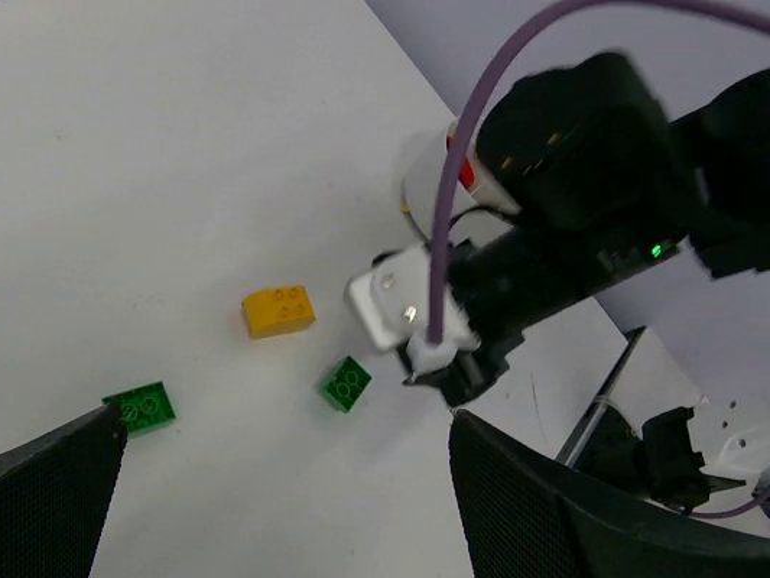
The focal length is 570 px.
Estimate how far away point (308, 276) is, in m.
0.563
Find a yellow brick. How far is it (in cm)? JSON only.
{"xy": [280, 309], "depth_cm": 48.7}
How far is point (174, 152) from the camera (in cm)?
54.1
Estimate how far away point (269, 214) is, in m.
0.568
